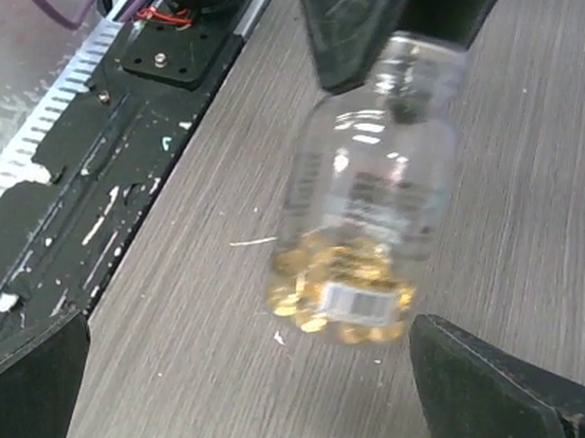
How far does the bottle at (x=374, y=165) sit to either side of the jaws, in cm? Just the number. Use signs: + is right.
3.7
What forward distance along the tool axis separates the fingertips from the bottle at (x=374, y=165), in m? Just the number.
0.043
